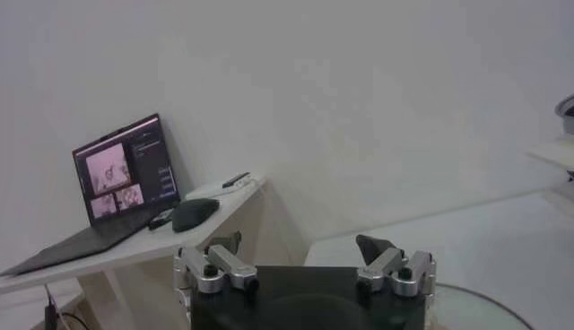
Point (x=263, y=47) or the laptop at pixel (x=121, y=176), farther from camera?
laptop at pixel (x=121, y=176)
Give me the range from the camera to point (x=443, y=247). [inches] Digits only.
21.4
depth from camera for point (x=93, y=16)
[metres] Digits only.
0.806
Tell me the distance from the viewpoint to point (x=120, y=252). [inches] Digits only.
20.6
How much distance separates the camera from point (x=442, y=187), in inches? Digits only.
25.7
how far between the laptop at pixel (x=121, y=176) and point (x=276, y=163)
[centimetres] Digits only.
47.7
